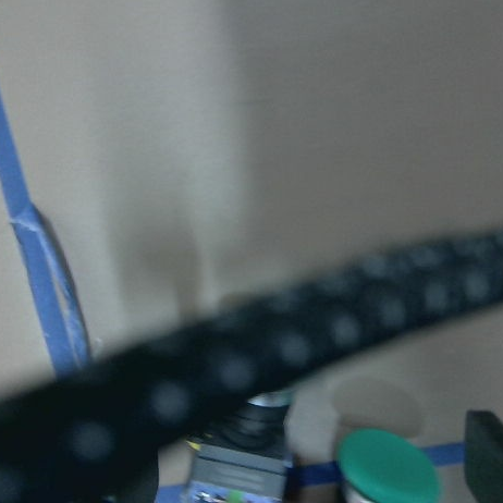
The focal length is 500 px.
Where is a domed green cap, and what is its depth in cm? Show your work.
Pixel: (384, 467)
Endpoints: (340, 465), (432, 465)
Size in the image = 432 − 340 = 92 px
Real size ≈ 3.6 cm
Depth = focal length × real size / size in the image = 500 × 3.6 / 92 = 19.6 cm
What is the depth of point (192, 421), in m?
0.164
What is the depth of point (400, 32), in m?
0.182
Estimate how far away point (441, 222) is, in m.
0.193
